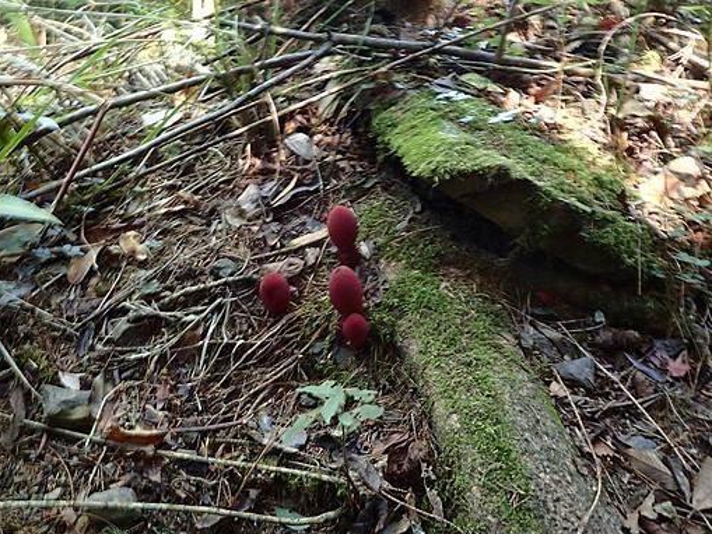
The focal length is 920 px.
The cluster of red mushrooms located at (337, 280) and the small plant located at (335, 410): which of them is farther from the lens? the cluster of red mushrooms
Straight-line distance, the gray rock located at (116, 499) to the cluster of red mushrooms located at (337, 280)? approx. 14.1 inches
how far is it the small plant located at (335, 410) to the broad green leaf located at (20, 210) approx. 15.4 inches
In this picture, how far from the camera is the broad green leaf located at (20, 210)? approx. 38.3 inches
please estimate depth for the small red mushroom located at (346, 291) approx. 43.5 inches
